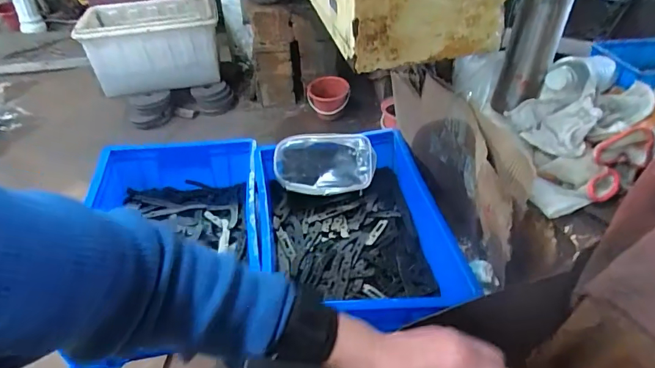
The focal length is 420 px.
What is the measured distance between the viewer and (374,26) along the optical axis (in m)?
0.477

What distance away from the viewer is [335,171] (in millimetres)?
828

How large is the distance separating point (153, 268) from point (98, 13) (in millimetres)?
2412

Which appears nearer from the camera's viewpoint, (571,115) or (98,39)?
(571,115)

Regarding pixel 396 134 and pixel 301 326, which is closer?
pixel 301 326

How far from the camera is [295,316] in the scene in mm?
361

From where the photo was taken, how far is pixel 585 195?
49.8cm

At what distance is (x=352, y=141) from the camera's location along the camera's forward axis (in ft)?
2.739

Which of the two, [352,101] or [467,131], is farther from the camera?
[352,101]

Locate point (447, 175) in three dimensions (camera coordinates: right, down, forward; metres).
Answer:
(0.205, -0.015, 0.725)

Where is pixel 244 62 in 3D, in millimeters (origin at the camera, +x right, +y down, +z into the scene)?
(-516, -758, 2592)

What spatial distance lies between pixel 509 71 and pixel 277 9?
170.9cm

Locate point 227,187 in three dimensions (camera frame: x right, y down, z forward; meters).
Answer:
(-0.221, 0.007, 0.934)

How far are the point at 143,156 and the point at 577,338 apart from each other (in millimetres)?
793

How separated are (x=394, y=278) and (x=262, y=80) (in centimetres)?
181.8

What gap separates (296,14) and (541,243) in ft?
6.089

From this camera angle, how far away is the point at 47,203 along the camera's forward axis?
0.888ft

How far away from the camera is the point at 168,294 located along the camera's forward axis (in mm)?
325

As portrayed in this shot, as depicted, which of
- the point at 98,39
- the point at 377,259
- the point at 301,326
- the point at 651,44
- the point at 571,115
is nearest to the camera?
the point at 301,326

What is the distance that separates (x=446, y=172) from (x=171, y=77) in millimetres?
1935

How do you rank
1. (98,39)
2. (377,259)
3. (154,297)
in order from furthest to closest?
(98,39), (377,259), (154,297)

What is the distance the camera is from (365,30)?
0.480m

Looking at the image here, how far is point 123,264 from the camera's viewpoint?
30.5cm
